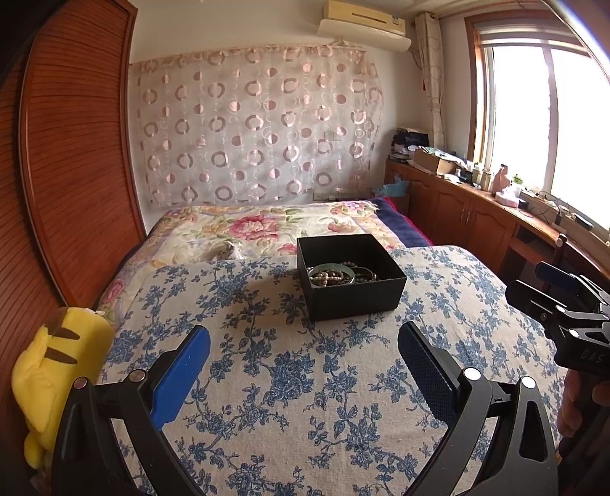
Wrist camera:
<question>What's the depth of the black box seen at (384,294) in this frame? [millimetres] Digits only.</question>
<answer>289</answer>
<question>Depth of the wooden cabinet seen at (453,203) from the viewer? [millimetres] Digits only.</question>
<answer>1392</answer>
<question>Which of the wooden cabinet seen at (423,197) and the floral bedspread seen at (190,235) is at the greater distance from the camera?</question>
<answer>wooden cabinet</answer>
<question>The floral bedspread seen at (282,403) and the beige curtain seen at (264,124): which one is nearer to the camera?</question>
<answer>floral bedspread</answer>
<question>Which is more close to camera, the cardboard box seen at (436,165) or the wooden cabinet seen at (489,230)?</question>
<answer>wooden cabinet</answer>
